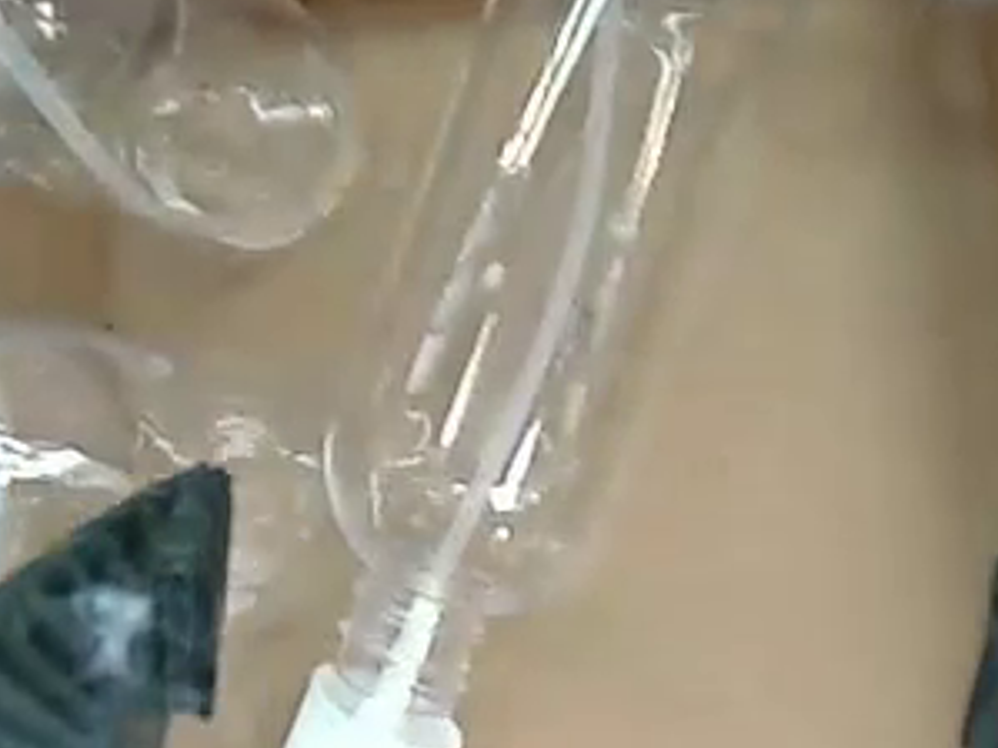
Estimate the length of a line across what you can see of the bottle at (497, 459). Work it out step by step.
Actual size ≈ 4.2 cm
Endpoints: (346, 403), (602, 499)
Size in the image = √((602 - 346)² + (499 - 403)²) = 273 px
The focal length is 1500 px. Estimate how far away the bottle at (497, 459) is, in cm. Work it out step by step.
Depth = focal length · actual size / size in the image = 1500 · 4.2 / 273 = 23.1 cm
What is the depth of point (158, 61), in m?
0.17
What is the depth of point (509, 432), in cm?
22.7
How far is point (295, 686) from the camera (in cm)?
23.0
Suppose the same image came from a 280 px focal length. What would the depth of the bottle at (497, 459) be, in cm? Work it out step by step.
Depth = focal length · actual size / size in the image = 280 · 4.2 / 273 = 4.3 cm
